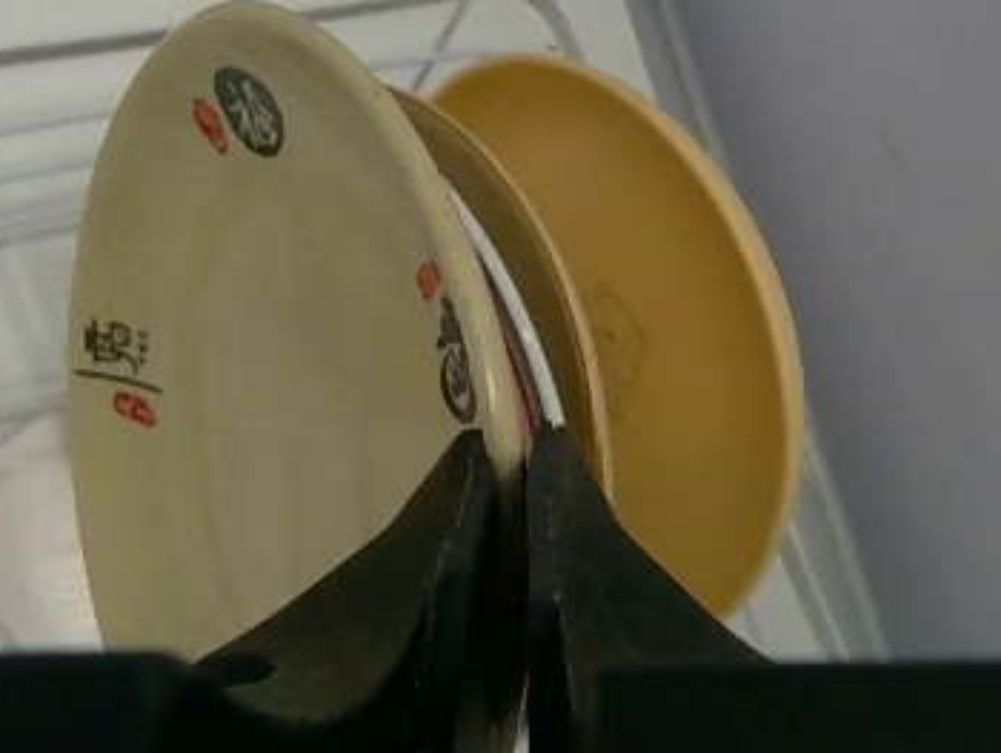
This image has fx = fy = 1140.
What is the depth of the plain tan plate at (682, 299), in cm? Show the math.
True size ~ 15.7 cm
Edge pixels: (546, 62), (772, 553)
Size in the image = sqrt((772 - 546)**2 + (553 - 62)**2) = 541 px
Depth = focal length * true size / size in the image = 1140 * 15.7 / 541 = 33.1 cm
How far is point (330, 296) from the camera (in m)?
0.190
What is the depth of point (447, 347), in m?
0.157
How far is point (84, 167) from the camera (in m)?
0.428
